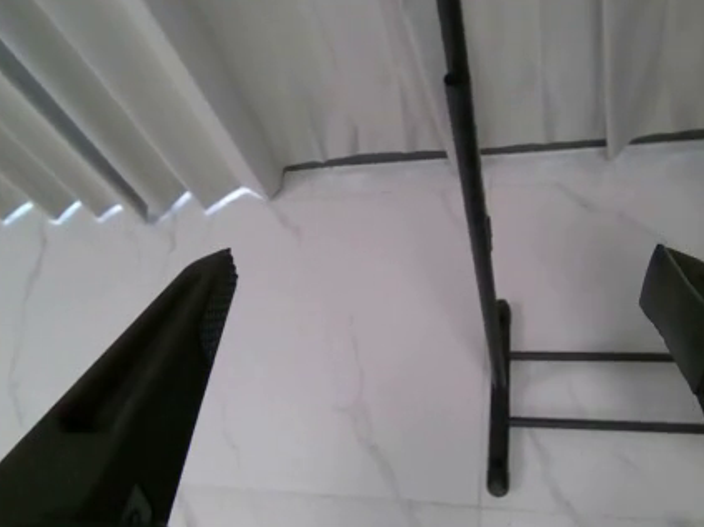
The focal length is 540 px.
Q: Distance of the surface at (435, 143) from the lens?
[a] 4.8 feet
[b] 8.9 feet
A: [a] 4.8 feet
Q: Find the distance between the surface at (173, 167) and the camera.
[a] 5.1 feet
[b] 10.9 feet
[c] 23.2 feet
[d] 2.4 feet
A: [a] 5.1 feet
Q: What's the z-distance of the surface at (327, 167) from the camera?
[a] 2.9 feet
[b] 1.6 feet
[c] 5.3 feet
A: [c] 5.3 feet
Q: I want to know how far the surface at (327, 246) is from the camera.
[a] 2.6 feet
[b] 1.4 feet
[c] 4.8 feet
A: [c] 4.8 feet
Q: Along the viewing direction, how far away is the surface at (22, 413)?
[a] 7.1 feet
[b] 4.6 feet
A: [b] 4.6 feet
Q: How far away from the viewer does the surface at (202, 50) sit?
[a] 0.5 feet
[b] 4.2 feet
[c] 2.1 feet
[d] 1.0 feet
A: [b] 4.2 feet
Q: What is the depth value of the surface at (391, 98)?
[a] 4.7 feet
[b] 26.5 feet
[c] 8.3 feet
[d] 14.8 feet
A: [a] 4.7 feet
